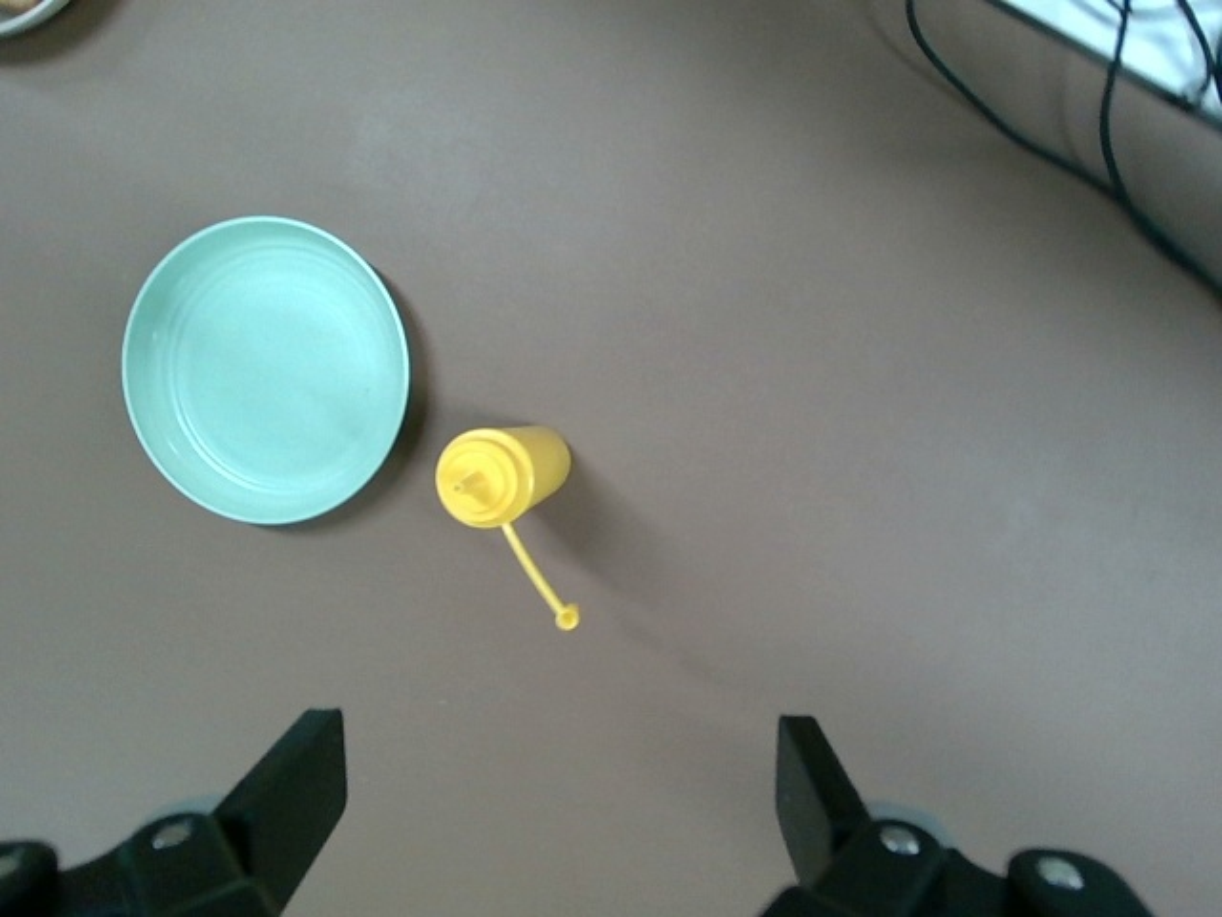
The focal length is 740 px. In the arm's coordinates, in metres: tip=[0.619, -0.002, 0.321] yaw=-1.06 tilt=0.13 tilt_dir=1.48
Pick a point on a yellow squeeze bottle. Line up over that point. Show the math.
Yellow squeeze bottle: pixel (493, 472)
Spot straight below the gripper: (645, 530)
Offset right in the picture ≈ -0.061 m
Offset up in the picture ≈ 0.046 m
Picture right, in the arm's axes = (cos(yaw), sin(yaw)) = (cos(-1.06), sin(-1.06)) = (0.489, -0.872)
Picture up, in the arm's axes = (-sin(yaw), cos(yaw)) = (0.872, 0.489)
Move = offset right × picture right + offset up × picture up = -0.061 × (0.489, -0.872) + 0.046 × (0.872, 0.489) = (0.010, 0.076) m
Target = tip + move = (0.619, -0.002) + (0.010, 0.076) = (0.629, 0.074) m
Length of the move = √(0.010² + 0.076²) = 0.077 m
Lined up before moving (within 0.02 m)? 0.077 ≥ 0.02, so no
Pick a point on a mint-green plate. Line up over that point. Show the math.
Mint-green plate: pixel (264, 344)
Spot straight below the gripper: (645, 530)
Offset right in the picture ≈ -0.256 m
Offset up in the picture ≈ 0.125 m
Picture right, in the arm's axes = (cos(yaw), sin(yaw)) = (cos(-1.06), sin(-1.06)) = (0.489, -0.872)
Picture up, in the arm's axes = (-sin(yaw), cos(yaw)) = (0.872, 0.489)
Move = offset right × picture right + offset up × picture up = -0.256 × (0.489, -0.872) + 0.125 × (0.872, 0.489) = (-0.016, 0.284) m
Target = tip + move = (0.619, -0.002) + (-0.016, 0.284) = (0.603, 0.282) m
Length of the move = √((-0.016)² + 0.284²) = 0.284 m
Lined up before moving (within 0.02 m)? 0.284 ≥ 0.02, so no
